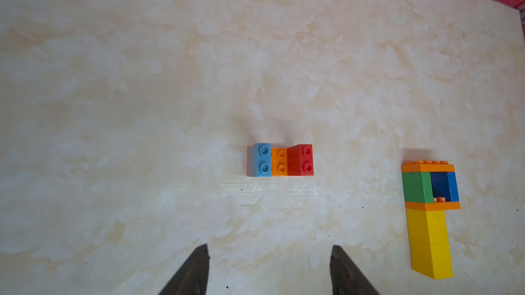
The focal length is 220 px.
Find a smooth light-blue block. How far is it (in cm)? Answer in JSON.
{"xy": [259, 151], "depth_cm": 21.7}
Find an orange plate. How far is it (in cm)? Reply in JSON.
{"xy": [433, 206], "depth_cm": 28.8}
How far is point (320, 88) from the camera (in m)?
0.308
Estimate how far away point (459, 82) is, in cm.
39.5
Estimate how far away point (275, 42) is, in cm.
30.0
